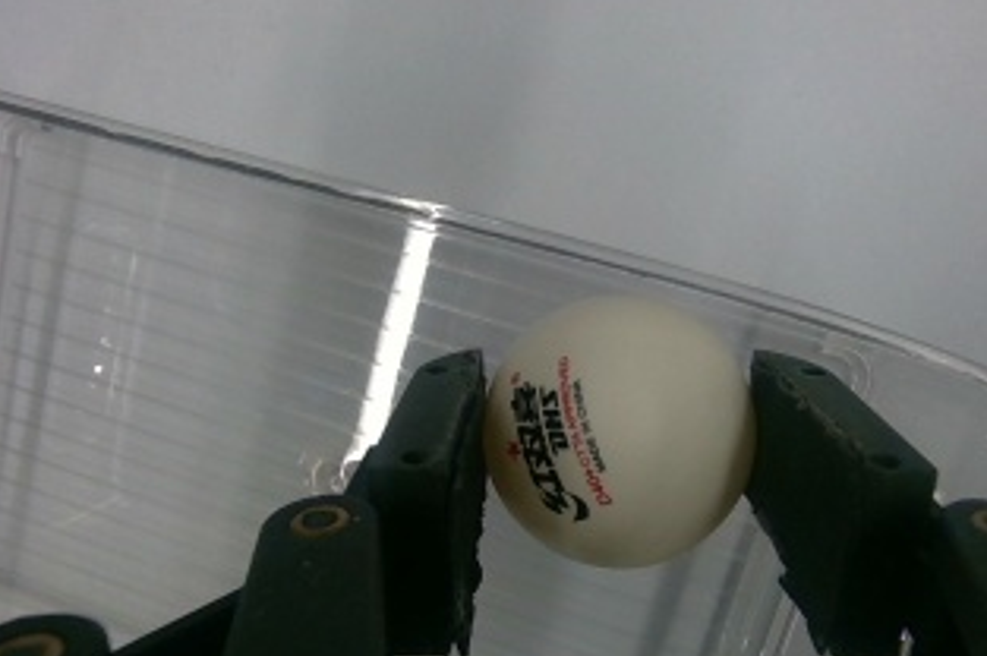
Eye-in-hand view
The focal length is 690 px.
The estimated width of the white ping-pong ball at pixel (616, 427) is 0.03 meters.
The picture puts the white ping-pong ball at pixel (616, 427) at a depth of 0.08 meters.
